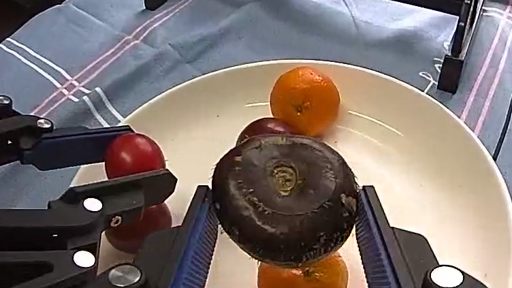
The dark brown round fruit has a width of 4.0 centimetres.
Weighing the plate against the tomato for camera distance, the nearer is the tomato.
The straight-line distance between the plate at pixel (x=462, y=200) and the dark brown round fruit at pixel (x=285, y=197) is 15.4 centimetres.
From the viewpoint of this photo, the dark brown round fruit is 10.9 centimetres away.
